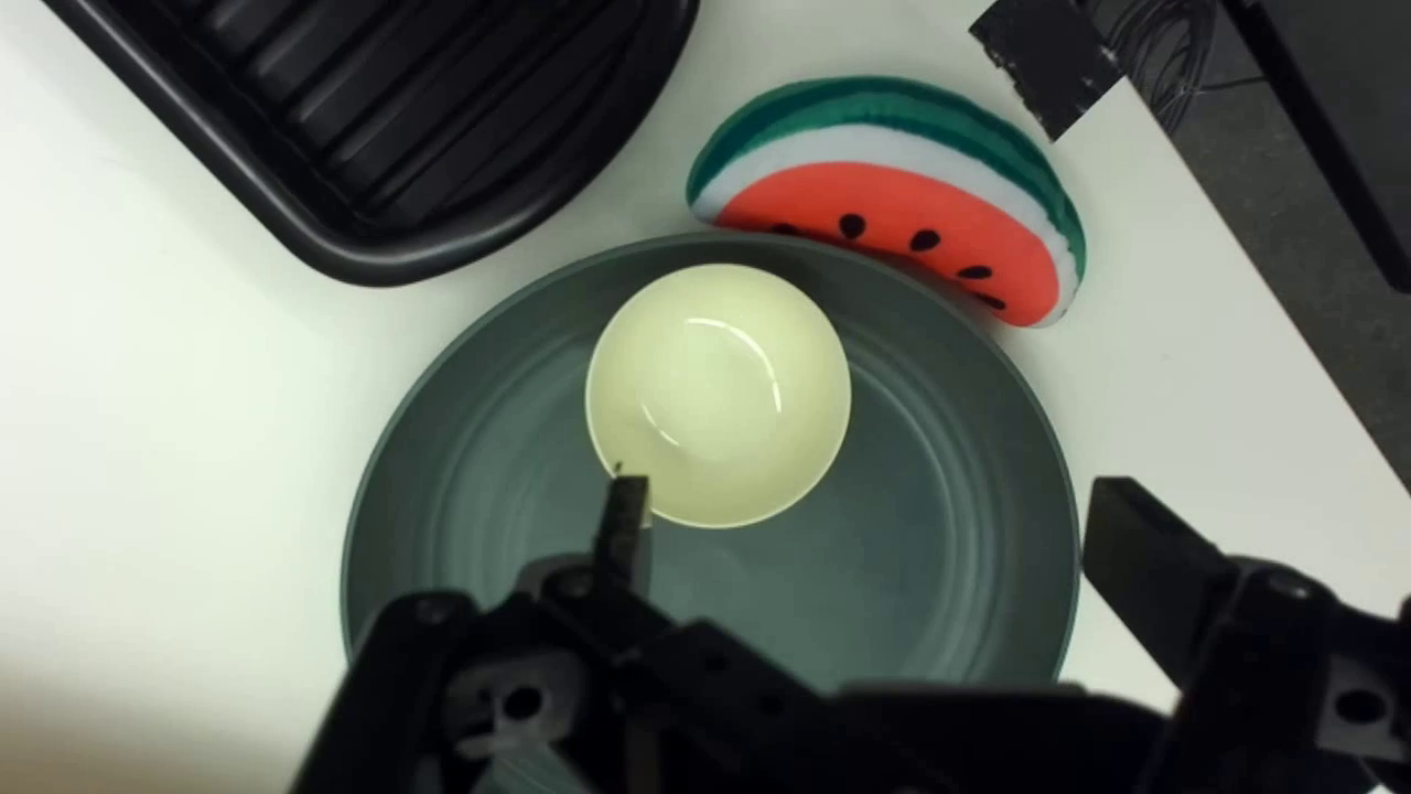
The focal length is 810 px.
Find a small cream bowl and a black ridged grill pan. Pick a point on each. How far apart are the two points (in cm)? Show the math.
Small cream bowl: at (717, 387), depth: about 27.4 cm
Black ridged grill pan: at (441, 122), depth: about 26.2 cm
Gap across the image: about 12.3 cm
Depth gap = 27.4 - 26.2 = 1.2 cm
Straight-line distance = sqrt(gap across the image^2 + depth gap^2) = sqrt(12.3^2 + 1.2^2) = 12.4 cm
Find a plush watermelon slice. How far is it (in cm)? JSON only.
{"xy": [915, 210], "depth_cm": 23.9}
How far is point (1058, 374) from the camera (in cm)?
30.4
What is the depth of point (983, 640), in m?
0.299
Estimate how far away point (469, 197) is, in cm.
24.5
